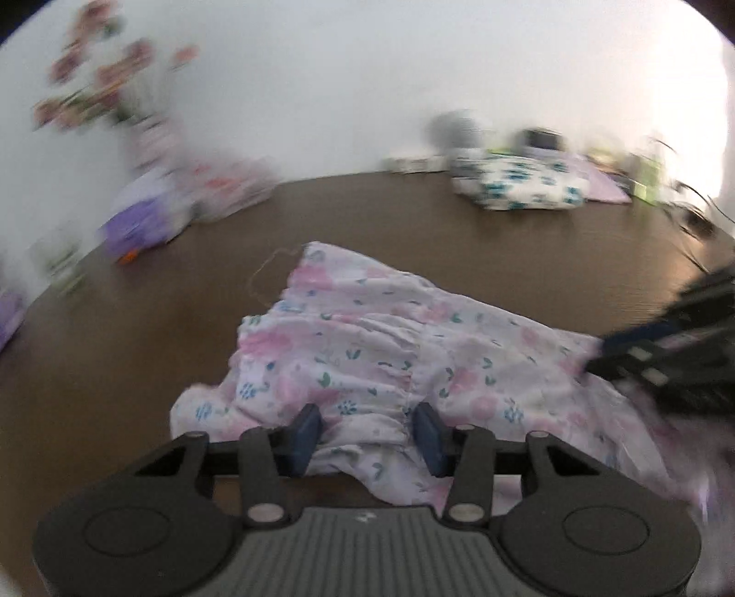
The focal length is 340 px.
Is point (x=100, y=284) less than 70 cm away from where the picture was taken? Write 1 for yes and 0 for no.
1
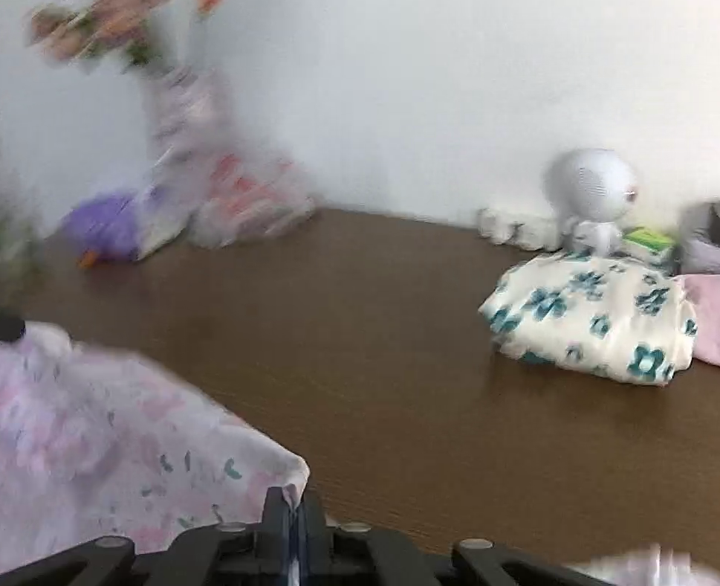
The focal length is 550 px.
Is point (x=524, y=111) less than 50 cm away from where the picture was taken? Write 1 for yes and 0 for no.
0
